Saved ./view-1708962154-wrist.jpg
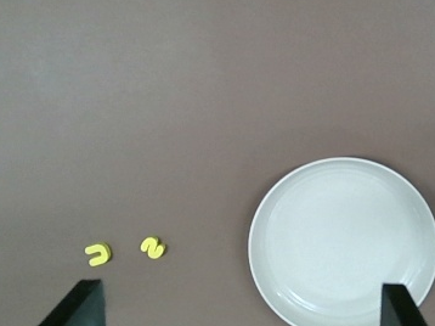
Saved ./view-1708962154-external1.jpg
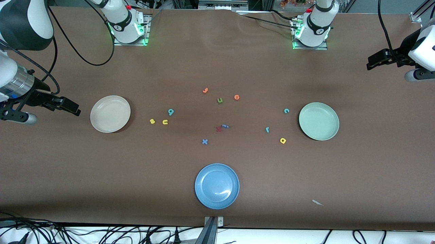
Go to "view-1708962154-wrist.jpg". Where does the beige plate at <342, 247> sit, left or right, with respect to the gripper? right
